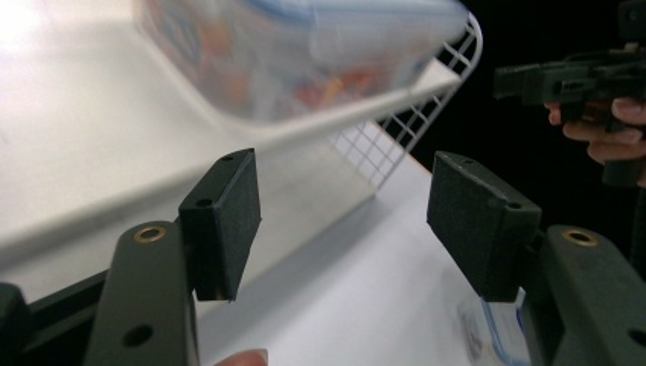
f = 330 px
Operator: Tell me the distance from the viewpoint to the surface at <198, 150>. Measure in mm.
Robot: ~145 mm.
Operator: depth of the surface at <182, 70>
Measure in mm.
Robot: ~167 mm.
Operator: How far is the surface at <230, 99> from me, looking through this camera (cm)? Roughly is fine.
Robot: ~15 cm.
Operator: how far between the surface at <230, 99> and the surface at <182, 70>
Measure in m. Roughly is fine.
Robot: ~0.04 m.
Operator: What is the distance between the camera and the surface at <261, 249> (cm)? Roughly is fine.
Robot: ~34 cm.
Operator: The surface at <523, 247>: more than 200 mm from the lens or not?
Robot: No.
